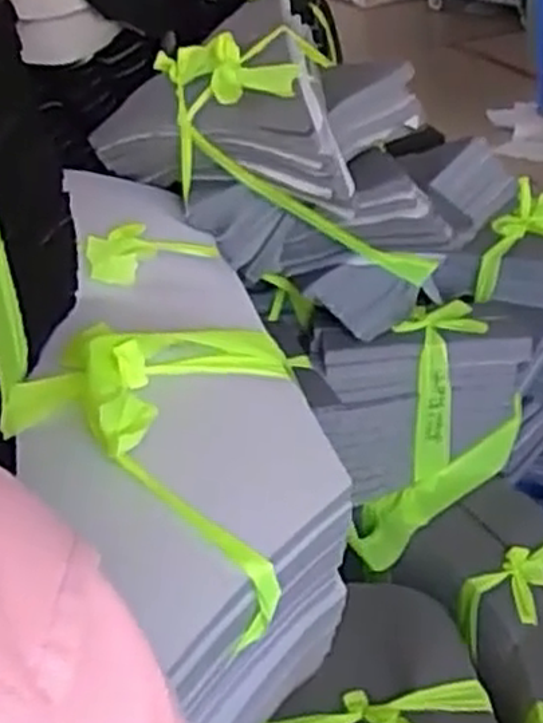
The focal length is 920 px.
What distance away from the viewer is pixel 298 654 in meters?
0.765

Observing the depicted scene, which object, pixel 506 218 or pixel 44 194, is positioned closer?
pixel 44 194

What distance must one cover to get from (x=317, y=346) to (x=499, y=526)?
0.341 metres

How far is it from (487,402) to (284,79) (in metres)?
0.529

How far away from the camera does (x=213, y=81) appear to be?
3.555 feet

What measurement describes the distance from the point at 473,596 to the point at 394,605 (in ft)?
0.327

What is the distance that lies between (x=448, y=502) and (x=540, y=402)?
0.272 metres

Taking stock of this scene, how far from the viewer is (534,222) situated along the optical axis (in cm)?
138.0

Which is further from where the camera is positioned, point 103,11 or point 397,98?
point 103,11

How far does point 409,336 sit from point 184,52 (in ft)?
1.580

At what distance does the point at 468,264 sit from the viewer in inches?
54.48

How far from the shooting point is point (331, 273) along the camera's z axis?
49.83 inches

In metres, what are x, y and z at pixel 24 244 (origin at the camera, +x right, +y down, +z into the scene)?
(-0.211, -0.102, 0.788)

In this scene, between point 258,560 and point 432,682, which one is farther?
point 432,682

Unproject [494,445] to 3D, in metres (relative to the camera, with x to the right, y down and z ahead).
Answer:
(0.314, 0.116, 1.293)

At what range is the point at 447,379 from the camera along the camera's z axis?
4.053 feet

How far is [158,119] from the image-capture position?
118.0cm

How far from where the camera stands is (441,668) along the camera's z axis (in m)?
1.029

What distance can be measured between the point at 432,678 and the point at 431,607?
88mm

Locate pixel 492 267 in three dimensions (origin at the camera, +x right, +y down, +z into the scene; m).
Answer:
(0.334, -0.144, 1.370)

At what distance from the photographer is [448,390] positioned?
1235mm

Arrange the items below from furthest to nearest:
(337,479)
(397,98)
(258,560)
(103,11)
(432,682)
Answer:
1. (103,11)
2. (397,98)
3. (432,682)
4. (337,479)
5. (258,560)

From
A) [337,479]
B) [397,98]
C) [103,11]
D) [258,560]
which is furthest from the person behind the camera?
[103,11]
